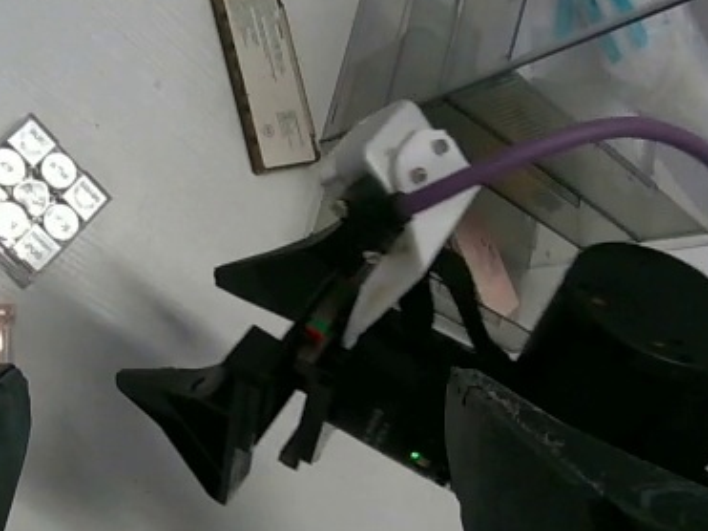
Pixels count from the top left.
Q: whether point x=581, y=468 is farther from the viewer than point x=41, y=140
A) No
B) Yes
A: A) No
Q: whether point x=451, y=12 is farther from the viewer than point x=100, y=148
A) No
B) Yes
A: B) Yes
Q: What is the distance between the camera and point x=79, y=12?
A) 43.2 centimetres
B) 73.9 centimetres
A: A) 43.2 centimetres
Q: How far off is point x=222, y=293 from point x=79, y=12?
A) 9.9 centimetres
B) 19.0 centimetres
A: B) 19.0 centimetres
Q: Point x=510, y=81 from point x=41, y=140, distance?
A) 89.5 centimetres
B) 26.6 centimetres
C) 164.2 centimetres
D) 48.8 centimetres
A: B) 26.6 centimetres
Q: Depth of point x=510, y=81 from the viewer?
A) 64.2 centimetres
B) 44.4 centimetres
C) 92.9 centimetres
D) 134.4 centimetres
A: B) 44.4 centimetres
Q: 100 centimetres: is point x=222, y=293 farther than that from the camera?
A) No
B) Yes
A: A) No
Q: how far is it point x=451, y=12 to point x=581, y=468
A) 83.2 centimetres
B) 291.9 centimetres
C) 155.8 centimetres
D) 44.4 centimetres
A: D) 44.4 centimetres
